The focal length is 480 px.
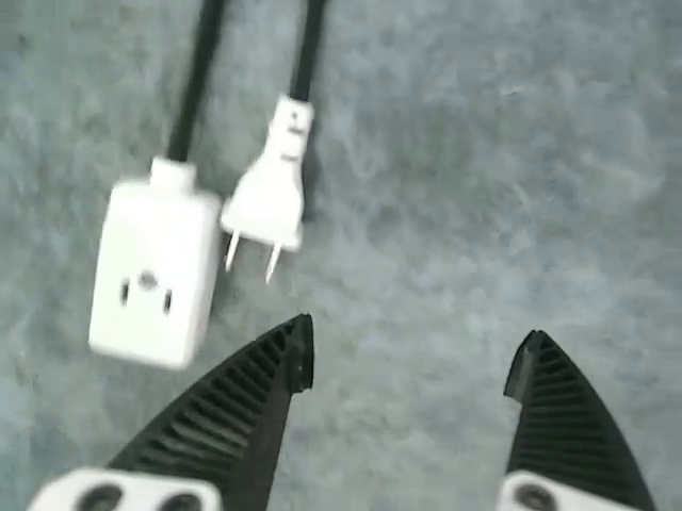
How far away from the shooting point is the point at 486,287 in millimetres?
152

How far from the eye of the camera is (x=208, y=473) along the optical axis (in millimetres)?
81

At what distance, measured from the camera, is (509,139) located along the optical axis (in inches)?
5.28

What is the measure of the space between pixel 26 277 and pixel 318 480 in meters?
0.13

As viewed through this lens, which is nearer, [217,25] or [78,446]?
[217,25]

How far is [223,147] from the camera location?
137 millimetres

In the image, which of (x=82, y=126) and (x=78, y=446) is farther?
(x=78, y=446)

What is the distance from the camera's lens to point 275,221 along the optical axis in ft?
0.44

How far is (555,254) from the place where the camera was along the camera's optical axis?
0.15m

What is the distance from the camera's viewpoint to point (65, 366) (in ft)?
0.56

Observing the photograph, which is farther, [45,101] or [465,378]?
[465,378]

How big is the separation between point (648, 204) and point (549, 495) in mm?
103

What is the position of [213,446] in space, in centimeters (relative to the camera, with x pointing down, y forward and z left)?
(3.4, 8.6, 2.5)

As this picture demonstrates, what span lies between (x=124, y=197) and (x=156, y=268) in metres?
0.02

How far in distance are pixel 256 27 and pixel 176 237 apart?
0.195ft

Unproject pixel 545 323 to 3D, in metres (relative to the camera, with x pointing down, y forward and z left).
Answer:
(0.022, 0.157, -0.063)

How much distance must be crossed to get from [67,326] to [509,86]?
6.22 inches

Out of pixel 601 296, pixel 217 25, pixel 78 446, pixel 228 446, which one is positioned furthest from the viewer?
pixel 78 446

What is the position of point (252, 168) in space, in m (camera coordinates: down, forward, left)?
(-0.024, 0.130, 0.027)

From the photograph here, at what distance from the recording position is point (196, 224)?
131mm

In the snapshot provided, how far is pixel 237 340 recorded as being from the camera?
16.3 cm

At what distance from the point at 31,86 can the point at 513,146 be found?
134 millimetres

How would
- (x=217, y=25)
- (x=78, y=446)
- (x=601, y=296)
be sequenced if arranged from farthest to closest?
1. (x=78, y=446)
2. (x=601, y=296)
3. (x=217, y=25)
